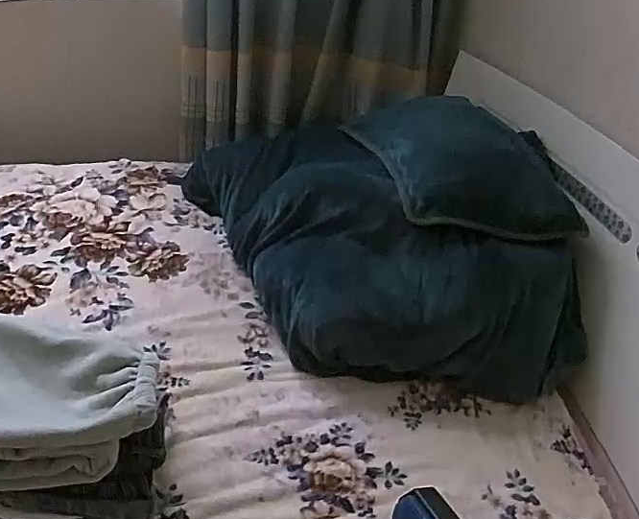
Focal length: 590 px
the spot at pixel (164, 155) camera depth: 68.9 inches.
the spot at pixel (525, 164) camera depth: 43.0 inches.
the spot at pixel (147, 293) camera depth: 41.9 inches.
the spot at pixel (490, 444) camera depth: 35.9 inches.
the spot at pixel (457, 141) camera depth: 44.2 inches.
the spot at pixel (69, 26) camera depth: 57.7 inches.
